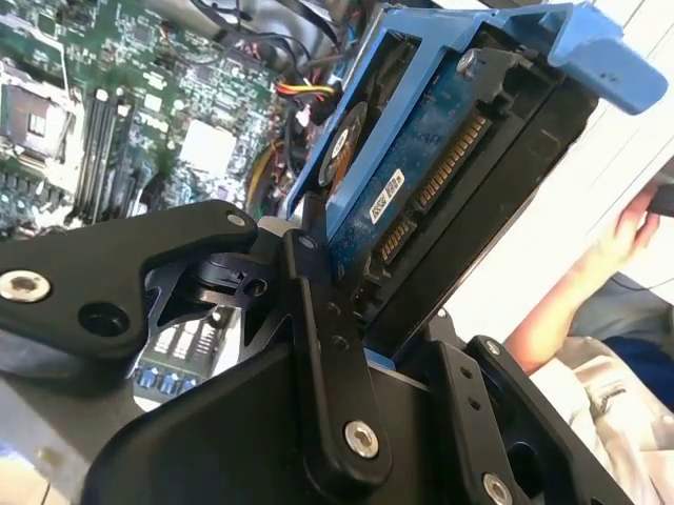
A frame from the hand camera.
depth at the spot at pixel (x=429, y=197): 96 mm
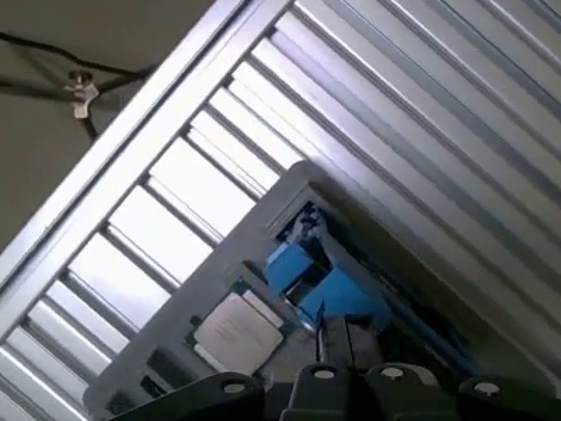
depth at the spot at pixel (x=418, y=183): 333 mm
